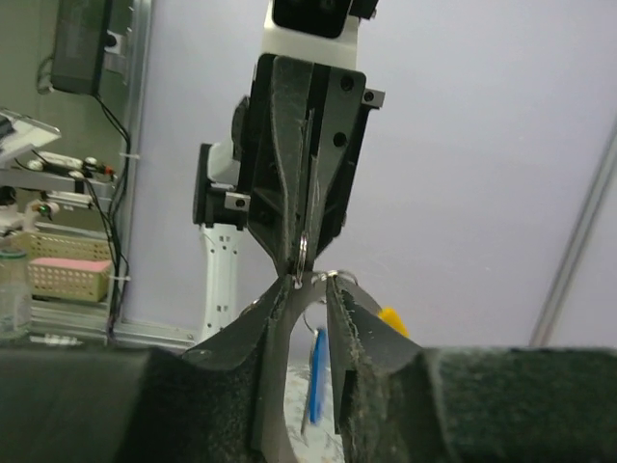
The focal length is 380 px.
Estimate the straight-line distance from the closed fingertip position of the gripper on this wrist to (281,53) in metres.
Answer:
0.139

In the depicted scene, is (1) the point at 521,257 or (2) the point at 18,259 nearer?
(2) the point at 18,259

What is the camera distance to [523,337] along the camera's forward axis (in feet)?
3.144

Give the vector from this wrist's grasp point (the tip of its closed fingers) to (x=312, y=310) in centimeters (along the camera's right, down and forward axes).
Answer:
(0.3, 15.4, 73.1)

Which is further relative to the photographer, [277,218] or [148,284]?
[148,284]

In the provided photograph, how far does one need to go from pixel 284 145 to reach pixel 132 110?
65.0cm

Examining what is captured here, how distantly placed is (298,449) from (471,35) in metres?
0.841

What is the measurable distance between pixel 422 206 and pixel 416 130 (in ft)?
0.547

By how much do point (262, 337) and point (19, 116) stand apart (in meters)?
0.771

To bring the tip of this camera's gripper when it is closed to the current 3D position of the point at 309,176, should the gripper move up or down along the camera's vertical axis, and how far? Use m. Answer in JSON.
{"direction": "up", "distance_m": 0.049}

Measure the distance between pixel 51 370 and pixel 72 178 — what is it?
2.756 ft

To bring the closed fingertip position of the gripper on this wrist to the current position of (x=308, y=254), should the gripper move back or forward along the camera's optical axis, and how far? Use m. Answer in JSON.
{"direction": "forward", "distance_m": 0.020}

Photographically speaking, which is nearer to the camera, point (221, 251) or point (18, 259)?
point (221, 251)

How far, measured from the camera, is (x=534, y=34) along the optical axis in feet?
2.525

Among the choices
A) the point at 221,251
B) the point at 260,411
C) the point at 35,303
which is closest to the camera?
the point at 260,411

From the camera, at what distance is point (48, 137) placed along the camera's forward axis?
1.854 feet

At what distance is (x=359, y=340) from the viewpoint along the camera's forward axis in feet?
0.271

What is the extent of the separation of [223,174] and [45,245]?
0.859 meters

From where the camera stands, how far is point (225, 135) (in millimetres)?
759

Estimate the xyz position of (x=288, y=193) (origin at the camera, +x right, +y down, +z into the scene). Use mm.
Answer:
(-11, -20, 182)

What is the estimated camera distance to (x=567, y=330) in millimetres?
893

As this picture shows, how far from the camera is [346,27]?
21.7 cm

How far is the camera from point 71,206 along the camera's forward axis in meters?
1.273

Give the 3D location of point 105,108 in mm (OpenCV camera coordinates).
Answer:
(-397, -245, 720)

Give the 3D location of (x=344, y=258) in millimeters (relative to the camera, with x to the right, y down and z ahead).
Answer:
(74, 50, 859)

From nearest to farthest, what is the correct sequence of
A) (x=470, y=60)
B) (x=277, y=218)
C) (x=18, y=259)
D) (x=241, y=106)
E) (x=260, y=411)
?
(x=260, y=411), (x=277, y=218), (x=241, y=106), (x=18, y=259), (x=470, y=60)

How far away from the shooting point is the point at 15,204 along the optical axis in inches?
47.15
